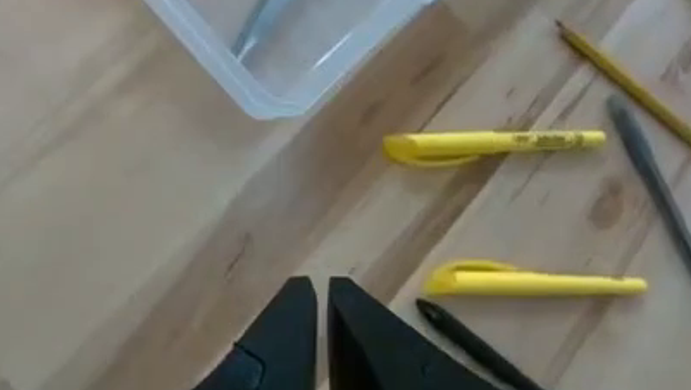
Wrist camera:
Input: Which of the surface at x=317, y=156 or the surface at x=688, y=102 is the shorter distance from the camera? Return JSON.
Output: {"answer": "surface at x=317, y=156"}
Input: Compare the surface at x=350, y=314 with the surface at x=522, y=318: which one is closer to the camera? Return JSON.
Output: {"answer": "surface at x=350, y=314"}
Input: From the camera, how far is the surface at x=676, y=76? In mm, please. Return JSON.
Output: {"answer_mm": 378}
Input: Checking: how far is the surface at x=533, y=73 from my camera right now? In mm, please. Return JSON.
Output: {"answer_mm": 331}
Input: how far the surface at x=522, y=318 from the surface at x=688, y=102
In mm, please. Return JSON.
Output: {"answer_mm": 190}
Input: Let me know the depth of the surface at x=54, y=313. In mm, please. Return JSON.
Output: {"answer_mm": 206}
